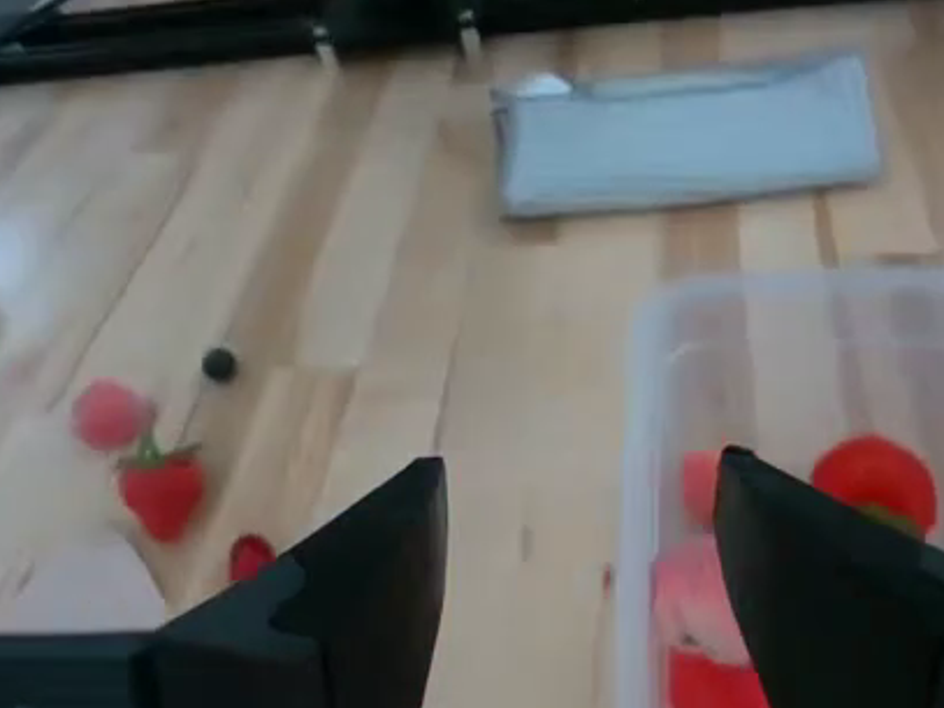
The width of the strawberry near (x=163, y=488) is 3.6cm.
